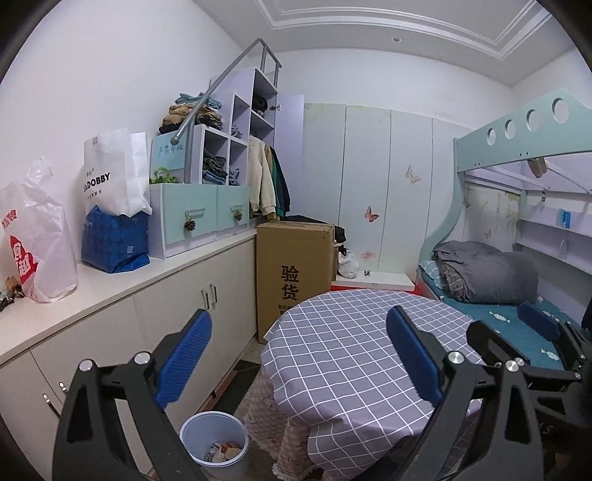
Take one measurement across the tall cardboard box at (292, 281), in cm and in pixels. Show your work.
Actual size ~ 46.0 cm
Opposite edges: (256, 281), (330, 281)
Size in pixels = 330 - 256 = 74 px
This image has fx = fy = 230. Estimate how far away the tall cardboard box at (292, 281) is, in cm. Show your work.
Depth = focal length * actual size / size in pixels = 230 * 46.0 / 74 = 143.0 cm
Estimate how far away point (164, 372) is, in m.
0.06
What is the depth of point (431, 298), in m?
1.46
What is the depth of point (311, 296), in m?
1.35
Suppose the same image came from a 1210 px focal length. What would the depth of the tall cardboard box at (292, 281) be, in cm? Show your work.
Depth = focal length * actual size / size in pixels = 1210 * 46.0 / 74 = 752.2 cm
